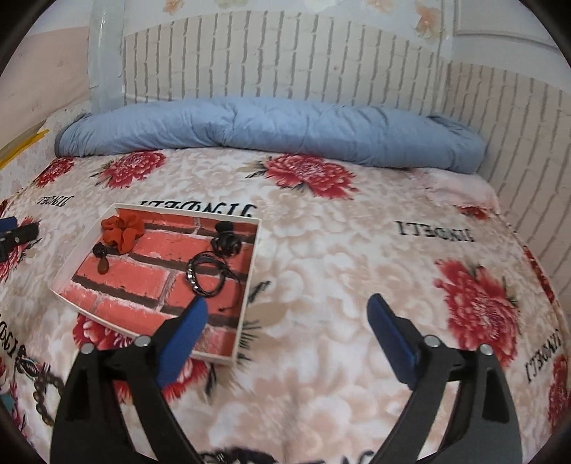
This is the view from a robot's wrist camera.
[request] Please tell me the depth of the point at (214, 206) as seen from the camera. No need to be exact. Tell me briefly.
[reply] From the viewpoint of this photo, the point at (214, 206) is 0.44 metres away.
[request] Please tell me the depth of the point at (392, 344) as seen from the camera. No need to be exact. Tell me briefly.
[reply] From the viewpoint of this photo, the point at (392, 344) is 0.08 metres away.
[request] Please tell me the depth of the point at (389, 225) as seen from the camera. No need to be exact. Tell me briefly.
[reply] From the viewpoint of this photo, the point at (389, 225) is 0.45 metres away.
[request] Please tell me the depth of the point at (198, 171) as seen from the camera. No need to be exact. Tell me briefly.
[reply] From the viewpoint of this photo, the point at (198, 171) is 0.55 metres away.
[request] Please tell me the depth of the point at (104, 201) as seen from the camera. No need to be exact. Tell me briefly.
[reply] From the viewpoint of this photo, the point at (104, 201) is 0.41 metres away.
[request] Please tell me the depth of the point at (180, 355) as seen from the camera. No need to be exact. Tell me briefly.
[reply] From the viewpoint of this photo, the point at (180, 355) is 0.08 metres away.
